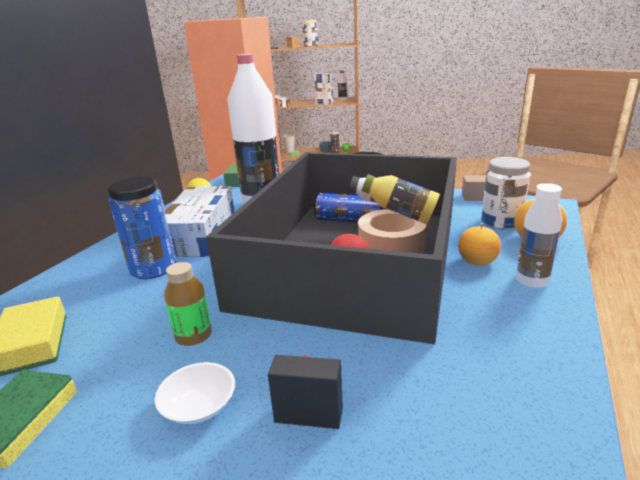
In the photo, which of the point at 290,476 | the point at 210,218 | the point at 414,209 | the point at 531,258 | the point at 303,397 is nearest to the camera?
the point at 290,476

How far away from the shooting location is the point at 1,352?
21.11 inches

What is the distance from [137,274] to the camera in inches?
28.70

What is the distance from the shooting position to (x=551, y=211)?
0.611 m

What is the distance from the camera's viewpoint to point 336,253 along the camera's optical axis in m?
0.542

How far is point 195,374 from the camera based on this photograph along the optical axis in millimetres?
512

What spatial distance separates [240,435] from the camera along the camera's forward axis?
0.452 meters

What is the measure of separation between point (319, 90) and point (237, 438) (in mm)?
2410

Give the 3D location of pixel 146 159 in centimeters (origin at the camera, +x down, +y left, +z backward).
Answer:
(-21.9, 47.1, -122.7)

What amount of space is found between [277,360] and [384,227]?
418 millimetres

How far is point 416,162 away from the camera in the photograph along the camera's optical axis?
860mm

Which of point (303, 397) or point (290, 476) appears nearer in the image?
point (290, 476)

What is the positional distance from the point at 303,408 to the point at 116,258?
0.521 metres

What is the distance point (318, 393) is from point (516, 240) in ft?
1.701

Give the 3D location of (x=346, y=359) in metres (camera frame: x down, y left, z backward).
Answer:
(0.144, -0.032, -0.543)

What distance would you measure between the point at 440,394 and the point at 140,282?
495 millimetres

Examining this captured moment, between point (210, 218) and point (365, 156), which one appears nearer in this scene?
point (210, 218)

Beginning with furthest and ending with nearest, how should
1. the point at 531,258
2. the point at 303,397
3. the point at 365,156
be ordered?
the point at 365,156 → the point at 531,258 → the point at 303,397

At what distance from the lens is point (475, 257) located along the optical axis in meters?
0.695

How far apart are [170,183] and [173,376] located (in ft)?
3.040

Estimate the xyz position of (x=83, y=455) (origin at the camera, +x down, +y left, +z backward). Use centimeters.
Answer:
(21.0, 23.1, -44.1)

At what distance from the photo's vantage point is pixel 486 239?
689mm

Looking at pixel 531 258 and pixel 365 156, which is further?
pixel 365 156
